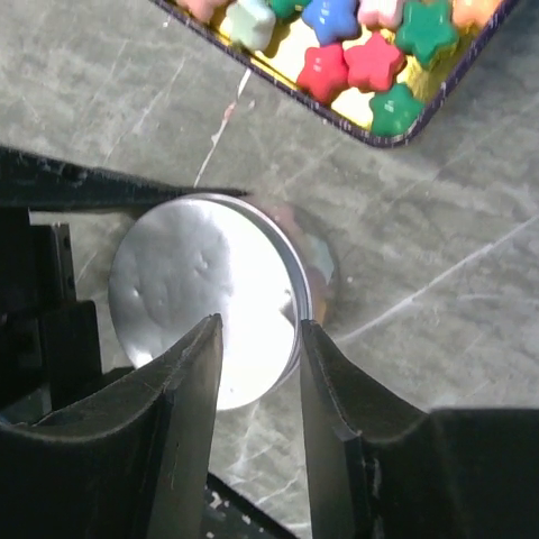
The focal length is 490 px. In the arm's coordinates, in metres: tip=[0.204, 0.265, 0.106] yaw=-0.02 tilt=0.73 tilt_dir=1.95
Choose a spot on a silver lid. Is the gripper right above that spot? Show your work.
Silver lid: at (197, 268)
Where the gripper would land: (282, 307)
Gap right in the image ≈ -0.034 m
Gap up in the image ≈ 0.011 m
Image right, in the arm's axes = (cos(yaw), sin(yaw)) = (cos(-0.02), sin(-0.02)) = (1.000, -0.020)
Image up, in the arm's axes = (-sin(yaw), cos(yaw)) = (0.020, 1.000)
Move = gap right · image right + gap up · image up = -0.034 · (1.000, -0.020) + 0.011 · (0.020, 1.000) = (-0.034, 0.012) m
New position = tip + move = (0.204, 0.265) + (-0.034, 0.012) = (0.170, 0.277) m
Distance to move = √((-0.034)² + 0.012²) = 0.036 m
Lined up (within 0.02 m)? 0.036 ≥ 0.02, so no
